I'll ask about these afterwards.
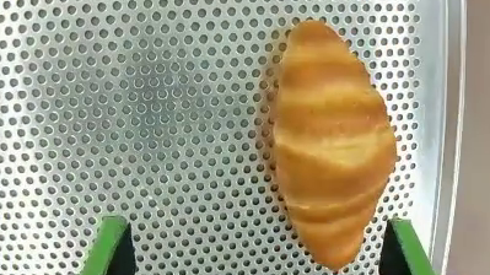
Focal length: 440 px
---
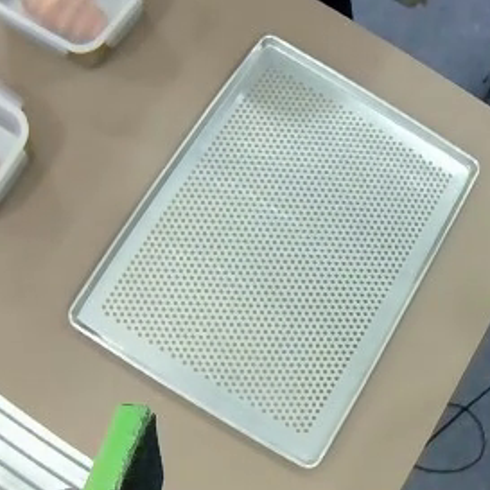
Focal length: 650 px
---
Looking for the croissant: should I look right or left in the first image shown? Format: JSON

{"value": "right"}

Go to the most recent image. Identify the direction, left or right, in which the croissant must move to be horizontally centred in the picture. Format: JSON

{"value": "right"}

